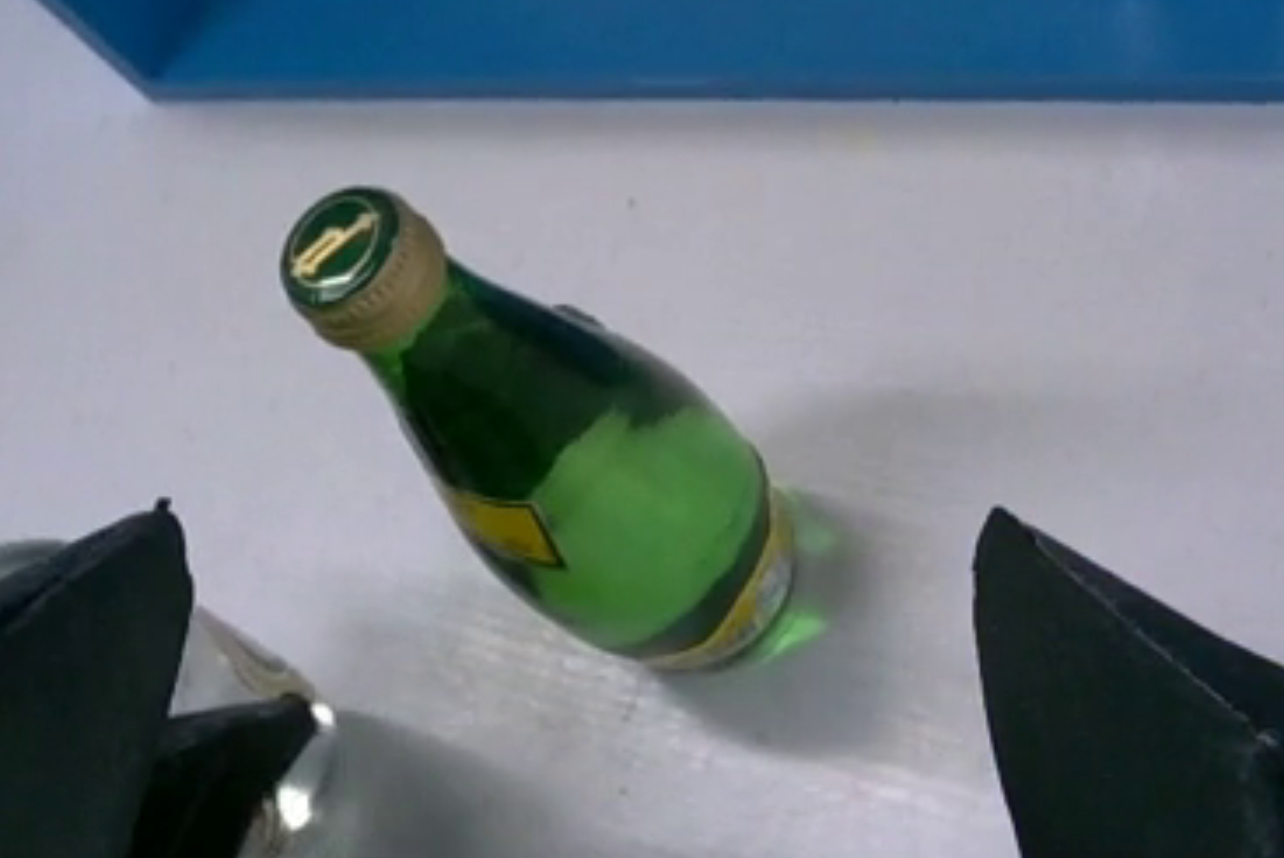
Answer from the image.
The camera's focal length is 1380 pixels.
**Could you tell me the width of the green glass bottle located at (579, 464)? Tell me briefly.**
5.3 cm, roughly.

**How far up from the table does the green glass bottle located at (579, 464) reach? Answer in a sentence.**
It's 18.2 cm tall.

